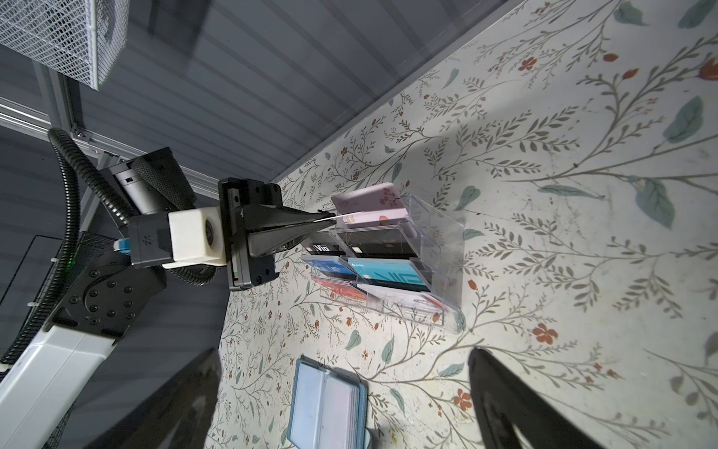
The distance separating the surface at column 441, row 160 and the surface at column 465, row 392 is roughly 23 centimetres.
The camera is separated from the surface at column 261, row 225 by 23 centimetres.
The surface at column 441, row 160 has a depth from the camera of 32 centimetres.
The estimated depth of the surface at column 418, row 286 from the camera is 24 centimetres.
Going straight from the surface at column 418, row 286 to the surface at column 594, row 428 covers 14 centimetres.
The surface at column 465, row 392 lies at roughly 23 centimetres from the camera.
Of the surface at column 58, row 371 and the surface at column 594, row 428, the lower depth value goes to the surface at column 594, row 428.
